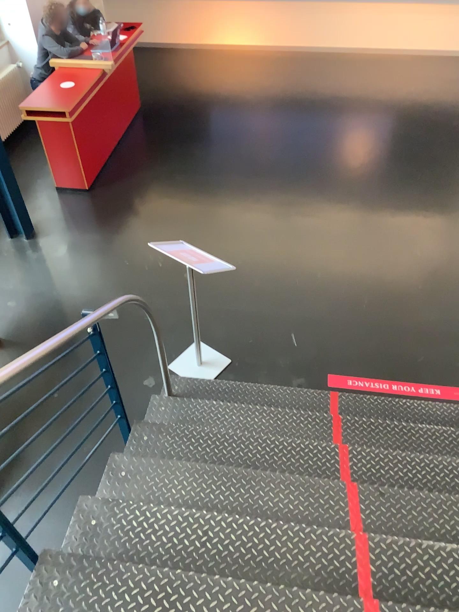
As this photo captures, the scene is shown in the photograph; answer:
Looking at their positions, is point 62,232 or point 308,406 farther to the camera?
point 62,232

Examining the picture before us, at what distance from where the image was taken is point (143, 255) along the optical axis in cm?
453

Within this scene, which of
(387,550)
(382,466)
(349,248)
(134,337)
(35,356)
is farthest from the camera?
(349,248)

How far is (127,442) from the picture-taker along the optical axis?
2688mm

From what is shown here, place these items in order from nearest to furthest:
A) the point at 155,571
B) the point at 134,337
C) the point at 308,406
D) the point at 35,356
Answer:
the point at 35,356 → the point at 155,571 → the point at 308,406 → the point at 134,337

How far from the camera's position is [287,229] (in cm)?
476

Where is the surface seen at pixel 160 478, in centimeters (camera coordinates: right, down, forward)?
(-31, 82, 234)

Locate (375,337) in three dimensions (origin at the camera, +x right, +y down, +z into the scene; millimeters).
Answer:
(1098, 281, 3799)

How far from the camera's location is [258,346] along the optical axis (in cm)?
378

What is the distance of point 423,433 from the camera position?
2834 mm

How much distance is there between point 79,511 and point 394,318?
2.75 meters

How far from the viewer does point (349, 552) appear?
6.20 feet

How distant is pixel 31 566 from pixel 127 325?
2.18m

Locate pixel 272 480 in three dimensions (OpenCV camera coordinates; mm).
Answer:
(202, 830, 2330)

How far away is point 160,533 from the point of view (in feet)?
6.50

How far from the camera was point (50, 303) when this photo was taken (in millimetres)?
4148

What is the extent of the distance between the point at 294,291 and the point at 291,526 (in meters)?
2.37

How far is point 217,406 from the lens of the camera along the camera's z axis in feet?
9.96

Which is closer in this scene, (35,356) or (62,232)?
(35,356)

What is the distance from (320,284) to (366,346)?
72 centimetres

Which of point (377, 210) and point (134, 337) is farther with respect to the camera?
point (377, 210)

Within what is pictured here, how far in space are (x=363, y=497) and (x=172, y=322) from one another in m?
2.18

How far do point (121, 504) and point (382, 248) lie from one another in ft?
10.8
